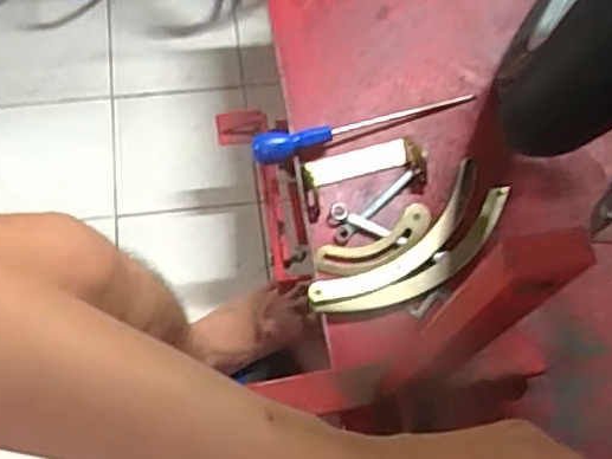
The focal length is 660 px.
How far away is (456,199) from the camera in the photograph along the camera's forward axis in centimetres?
73.9

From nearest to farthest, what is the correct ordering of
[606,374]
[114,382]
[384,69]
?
[114,382], [606,374], [384,69]

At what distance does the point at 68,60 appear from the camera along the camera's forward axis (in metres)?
0.984

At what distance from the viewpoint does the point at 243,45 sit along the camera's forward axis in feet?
3.322

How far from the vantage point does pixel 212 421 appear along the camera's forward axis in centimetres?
23.4

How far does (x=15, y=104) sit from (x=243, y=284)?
0.439 metres

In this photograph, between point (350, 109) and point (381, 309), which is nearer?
point (381, 309)

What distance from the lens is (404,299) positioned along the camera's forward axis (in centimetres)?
68.5

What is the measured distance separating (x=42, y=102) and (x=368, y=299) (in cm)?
59.6

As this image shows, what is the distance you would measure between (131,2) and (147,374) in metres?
0.900

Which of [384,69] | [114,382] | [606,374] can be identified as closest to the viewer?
[114,382]

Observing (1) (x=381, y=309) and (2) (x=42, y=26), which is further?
(2) (x=42, y=26)

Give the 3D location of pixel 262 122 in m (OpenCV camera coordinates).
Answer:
(-0.055, -0.135, 0.827)

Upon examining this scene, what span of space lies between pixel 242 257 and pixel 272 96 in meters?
0.257

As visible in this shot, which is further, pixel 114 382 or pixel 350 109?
pixel 350 109

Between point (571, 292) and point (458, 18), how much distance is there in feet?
1.184

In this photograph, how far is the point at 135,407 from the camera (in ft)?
0.784

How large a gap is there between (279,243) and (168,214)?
236 mm

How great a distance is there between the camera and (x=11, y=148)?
948 millimetres

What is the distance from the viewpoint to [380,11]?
82.0cm

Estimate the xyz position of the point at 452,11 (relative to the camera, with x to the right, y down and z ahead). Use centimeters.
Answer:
(18.3, -27.3, 82.9)

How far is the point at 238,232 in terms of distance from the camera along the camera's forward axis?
2.947 ft

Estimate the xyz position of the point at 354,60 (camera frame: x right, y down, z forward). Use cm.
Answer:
(5.8, -20.3, 79.5)
